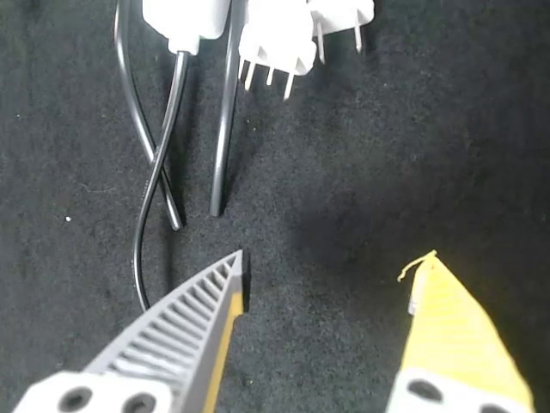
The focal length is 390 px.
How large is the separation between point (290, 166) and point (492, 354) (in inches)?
3.42

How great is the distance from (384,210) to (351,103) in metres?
0.040

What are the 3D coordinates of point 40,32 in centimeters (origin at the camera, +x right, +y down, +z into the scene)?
(-10.6, -7.9, 18.4)

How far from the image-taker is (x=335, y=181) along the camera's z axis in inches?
5.66

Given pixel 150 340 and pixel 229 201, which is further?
pixel 229 201

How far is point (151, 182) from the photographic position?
156 mm

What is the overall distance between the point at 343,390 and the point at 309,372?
0.013 metres

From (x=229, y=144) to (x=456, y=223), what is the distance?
8.5 cm

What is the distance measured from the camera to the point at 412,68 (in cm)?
13.7

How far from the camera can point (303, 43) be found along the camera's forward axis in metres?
0.127

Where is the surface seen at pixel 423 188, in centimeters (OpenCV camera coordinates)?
(5.4, -0.5, 13.5)

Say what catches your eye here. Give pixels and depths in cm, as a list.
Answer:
- plugs (275, 47): 12.7 cm

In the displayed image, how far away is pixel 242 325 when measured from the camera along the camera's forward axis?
0.153 meters

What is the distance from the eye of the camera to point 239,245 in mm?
154

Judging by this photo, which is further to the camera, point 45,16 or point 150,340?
point 45,16

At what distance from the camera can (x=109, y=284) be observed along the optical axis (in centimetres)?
17.1

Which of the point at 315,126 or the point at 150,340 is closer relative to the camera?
the point at 150,340

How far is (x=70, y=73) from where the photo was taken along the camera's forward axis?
0.586 ft
